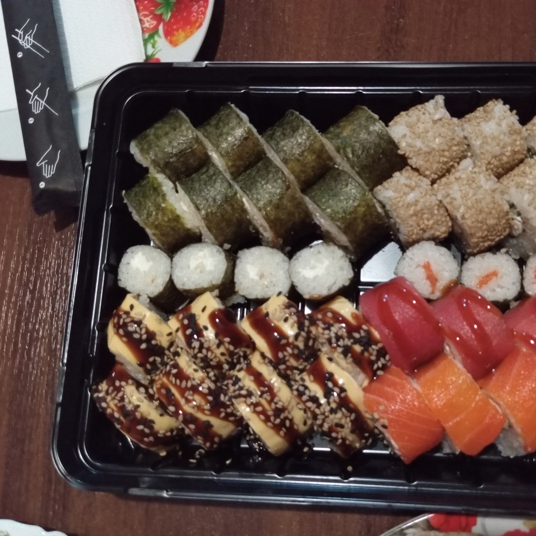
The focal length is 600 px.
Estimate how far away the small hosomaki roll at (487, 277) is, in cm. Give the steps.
Endpoints: (460, 277), (521, 277)
Actual size ≈ 3.1 cm
Apparent size = 521 − 460 = 61 px
Depth = focal length × actual size / apparent size = 600 × 3.1 / 61 = 30.5 cm
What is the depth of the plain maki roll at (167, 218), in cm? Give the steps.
Endpoints: (148, 173), (198, 241)
Actual size ≈ 4.5 cm
Apparent size = √((198 − 148)² + (241 − 173)²) = 84 px
Depth = focal length × actual size / apparent size = 600 × 4.5 / 84 = 32.1 cm
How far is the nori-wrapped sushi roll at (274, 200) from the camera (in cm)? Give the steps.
Endpoints: (252, 166), (303, 235)
Actual size ≈ 4.9 cm
Apparent size = √((303 − 252)² + (235 − 166)²) = 86 px
Depth = focal length × actual size / apparent size = 600 × 4.9 / 86 = 34.2 cm
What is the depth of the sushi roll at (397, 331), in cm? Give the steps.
Endpoints: (379, 284), (427, 361)
Actual size ≈ 4.5 cm
Apparent size = √((427 − 379)² + (361 − 284)²) = 91 px
Depth = focal length × actual size / apparent size = 600 × 4.5 / 91 = 29.7 cm
